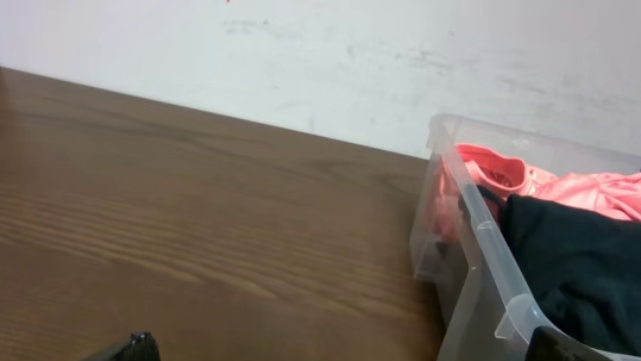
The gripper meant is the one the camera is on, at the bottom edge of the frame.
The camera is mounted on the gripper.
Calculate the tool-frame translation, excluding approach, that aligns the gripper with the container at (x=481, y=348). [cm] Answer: 8.8 centimeters to the right, then 10.0 centimeters down.
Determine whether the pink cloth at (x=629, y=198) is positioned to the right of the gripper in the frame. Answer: Yes.
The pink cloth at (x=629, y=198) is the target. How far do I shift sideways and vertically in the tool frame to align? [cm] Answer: 24.3 centimeters to the right, then 5.5 centimeters down.
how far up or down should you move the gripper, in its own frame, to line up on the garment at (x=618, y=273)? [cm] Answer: 5.1 centimeters down.
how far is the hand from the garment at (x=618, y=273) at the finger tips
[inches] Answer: 7.7 inches.
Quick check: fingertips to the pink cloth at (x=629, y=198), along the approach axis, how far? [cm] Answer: 21.7 centimeters.
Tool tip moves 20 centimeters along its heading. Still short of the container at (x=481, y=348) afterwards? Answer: No.
